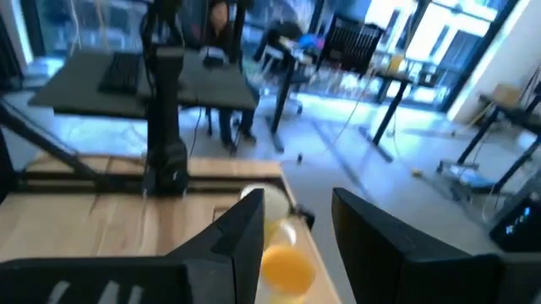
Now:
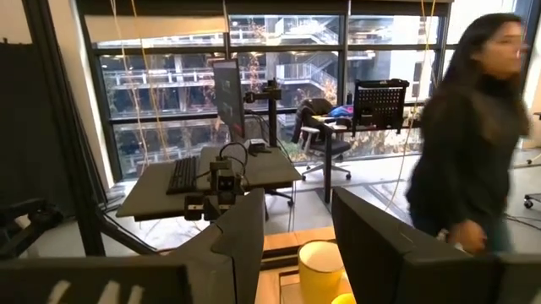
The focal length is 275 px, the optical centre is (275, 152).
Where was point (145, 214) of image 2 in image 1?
[69, 109]
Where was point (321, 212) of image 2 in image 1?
[266, 139]
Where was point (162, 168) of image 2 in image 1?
[96, 59]
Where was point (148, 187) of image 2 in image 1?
[76, 77]
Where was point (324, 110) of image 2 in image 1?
[293, 35]
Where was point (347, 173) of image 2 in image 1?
[299, 106]
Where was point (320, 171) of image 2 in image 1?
[274, 99]
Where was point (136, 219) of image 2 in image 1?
[56, 113]
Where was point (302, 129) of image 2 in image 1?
[265, 51]
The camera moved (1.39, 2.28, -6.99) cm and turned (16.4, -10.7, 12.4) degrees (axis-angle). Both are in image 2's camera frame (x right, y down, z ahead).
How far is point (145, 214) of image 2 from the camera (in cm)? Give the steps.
In image 1: (69, 109)
Lens distortion: small
Without the rotation = (69, 109) rotated by (-16.4, 10.7, -12.4) degrees = (141, 224)
Shift in y = 224 - 214 = 10 px
Pixels from centre = 224 - 152 = 72 px
Depth = (focal length × move down - pixels from centre × move ahead) / shift = (275 × 2.28 - 72 × (-6.99)) / 10 = (627 - (-503.28)) / 10 = 1130.28 / 10 = 113.0 cm
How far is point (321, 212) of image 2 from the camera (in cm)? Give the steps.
In image 1: (266, 139)
Lens distortion: small
Without the rotation = (266, 139) rotated by (-16.4, 10.7, -12.4) degrees = (324, 216)
Shift in y = 216 - 212 = 4 px, too small to triangulate
Estimated depth ≈ 291.1 cm
